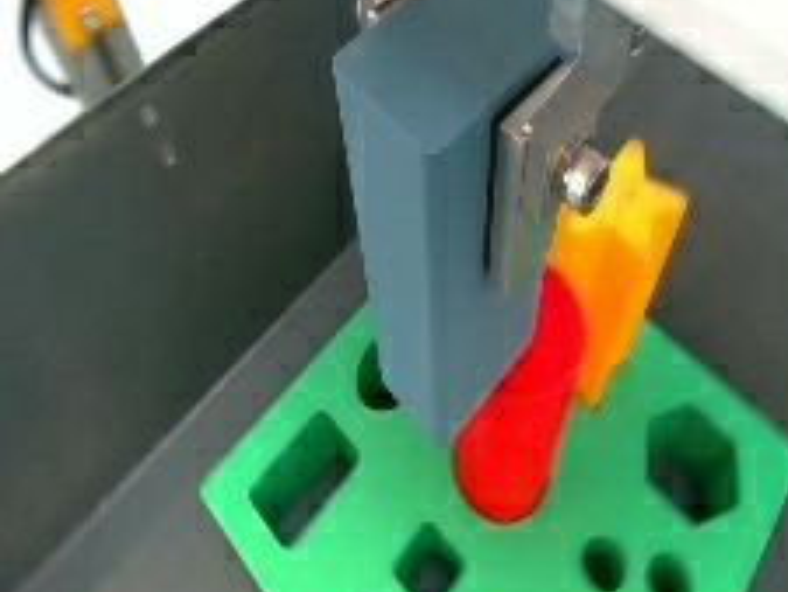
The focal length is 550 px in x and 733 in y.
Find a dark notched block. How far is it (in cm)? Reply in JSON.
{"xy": [422, 92], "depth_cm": 11.2}
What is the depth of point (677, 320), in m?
0.360
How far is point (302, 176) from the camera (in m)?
0.371
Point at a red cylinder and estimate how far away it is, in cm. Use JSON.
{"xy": [506, 453], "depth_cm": 22.8}
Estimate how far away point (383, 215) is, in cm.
13.1
